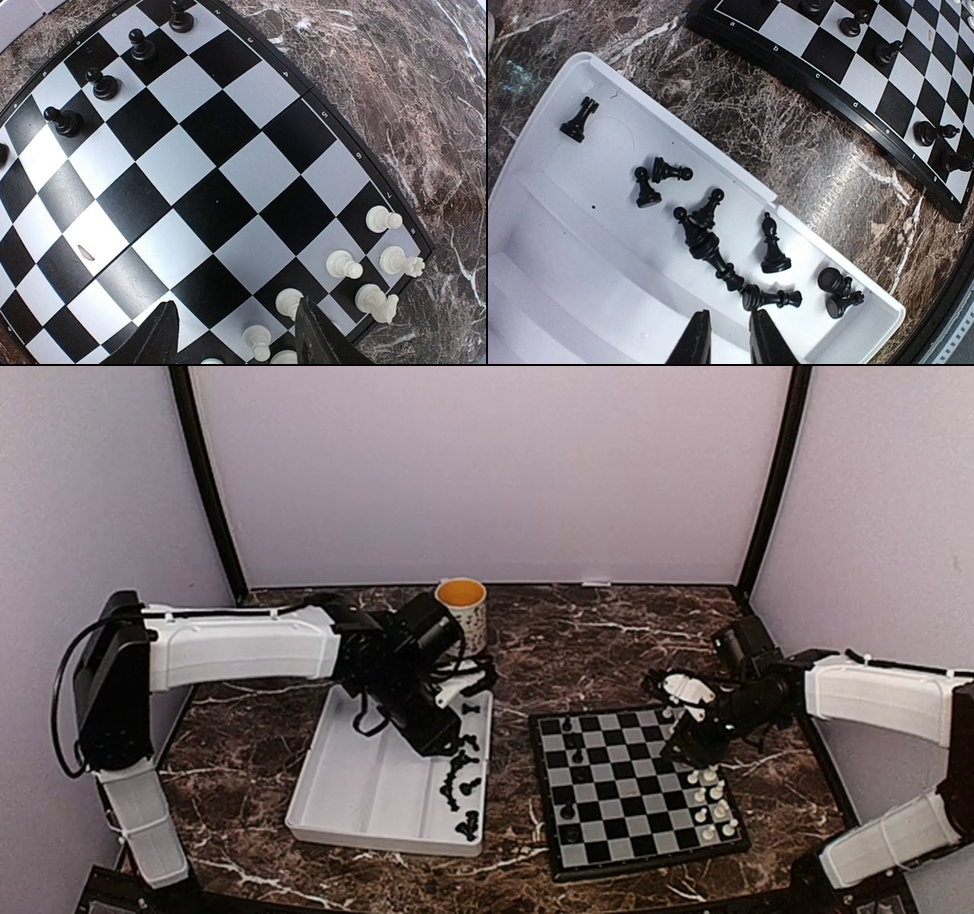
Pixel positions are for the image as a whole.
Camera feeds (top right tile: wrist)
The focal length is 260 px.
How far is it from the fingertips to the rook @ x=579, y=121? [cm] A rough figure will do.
roughly 14 cm
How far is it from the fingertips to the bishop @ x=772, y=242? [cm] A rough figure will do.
roughly 7 cm
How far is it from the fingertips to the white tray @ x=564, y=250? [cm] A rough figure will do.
roughly 13 cm
